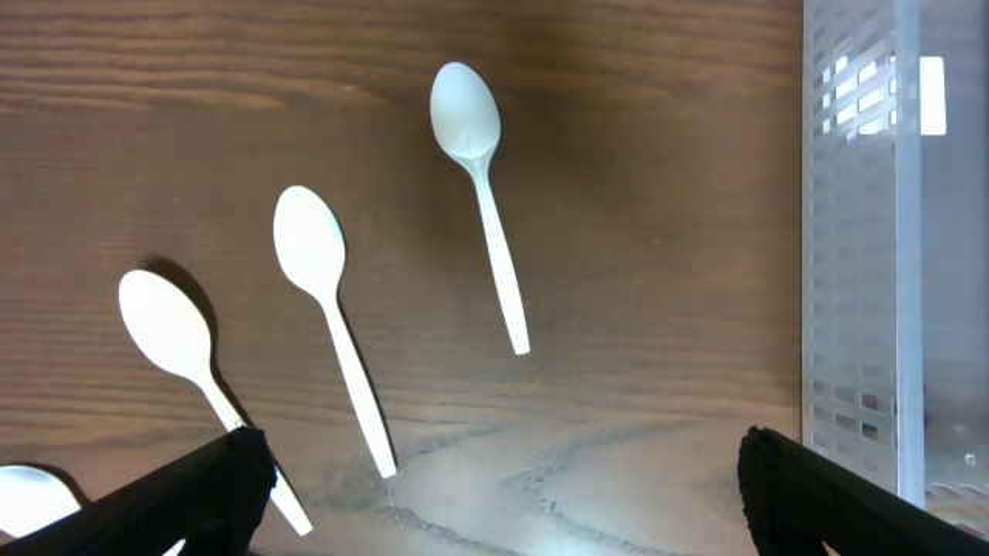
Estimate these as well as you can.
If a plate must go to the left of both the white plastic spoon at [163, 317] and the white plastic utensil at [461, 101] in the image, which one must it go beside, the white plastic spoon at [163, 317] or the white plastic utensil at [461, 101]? the white plastic spoon
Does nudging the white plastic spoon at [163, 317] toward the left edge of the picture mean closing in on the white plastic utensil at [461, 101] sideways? no
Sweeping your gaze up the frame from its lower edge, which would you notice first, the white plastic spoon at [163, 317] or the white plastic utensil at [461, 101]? the white plastic spoon
